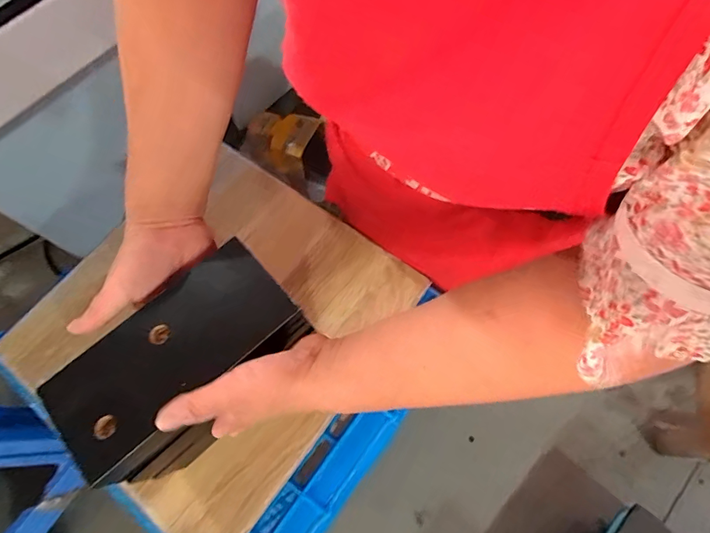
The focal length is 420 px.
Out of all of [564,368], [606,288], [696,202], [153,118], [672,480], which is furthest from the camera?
[672,480]

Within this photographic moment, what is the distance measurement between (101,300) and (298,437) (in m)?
0.236

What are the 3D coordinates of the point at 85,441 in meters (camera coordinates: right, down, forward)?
(-0.192, 0.124, 0.299)

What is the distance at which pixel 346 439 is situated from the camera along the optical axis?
18.06 inches

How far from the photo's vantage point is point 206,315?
342mm

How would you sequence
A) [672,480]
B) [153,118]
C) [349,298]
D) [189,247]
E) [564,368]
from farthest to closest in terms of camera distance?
1. [672,480]
2. [349,298]
3. [189,247]
4. [153,118]
5. [564,368]

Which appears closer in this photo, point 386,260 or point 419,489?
point 386,260

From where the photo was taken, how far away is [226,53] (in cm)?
30.3

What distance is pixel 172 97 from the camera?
29.1 cm

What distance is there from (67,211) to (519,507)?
1349 millimetres

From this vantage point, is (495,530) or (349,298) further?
(495,530)

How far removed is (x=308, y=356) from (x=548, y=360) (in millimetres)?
151

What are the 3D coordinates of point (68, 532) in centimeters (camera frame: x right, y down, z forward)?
(-70.3, 65.3, 103.1)

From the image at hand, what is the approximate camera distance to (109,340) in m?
0.329

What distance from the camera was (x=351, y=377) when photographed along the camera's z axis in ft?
0.892

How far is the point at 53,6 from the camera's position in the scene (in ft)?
1.153

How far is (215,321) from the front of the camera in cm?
34.5

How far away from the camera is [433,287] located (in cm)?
50.5

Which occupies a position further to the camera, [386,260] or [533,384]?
[386,260]

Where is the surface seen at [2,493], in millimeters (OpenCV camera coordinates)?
(-859, 553, 1024)

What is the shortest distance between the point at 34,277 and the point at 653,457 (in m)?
1.851

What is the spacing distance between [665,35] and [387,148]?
0.426 feet

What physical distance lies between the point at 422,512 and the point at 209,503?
78.3cm
